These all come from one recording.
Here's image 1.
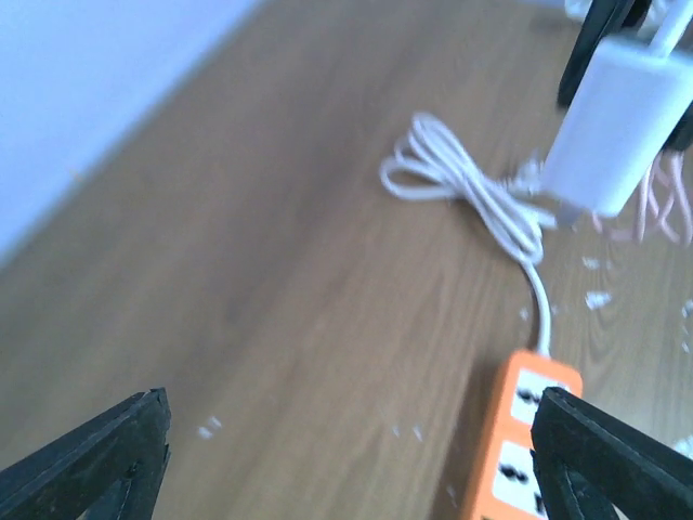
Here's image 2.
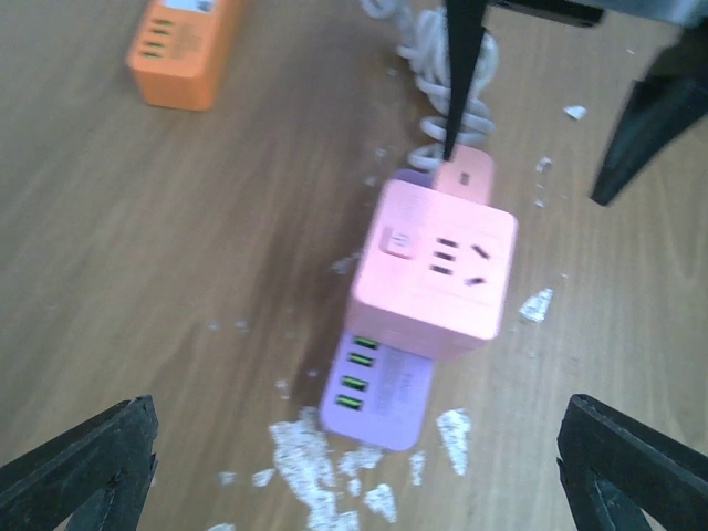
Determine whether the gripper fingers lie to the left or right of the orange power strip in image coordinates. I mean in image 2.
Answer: right
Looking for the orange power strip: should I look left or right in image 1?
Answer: right
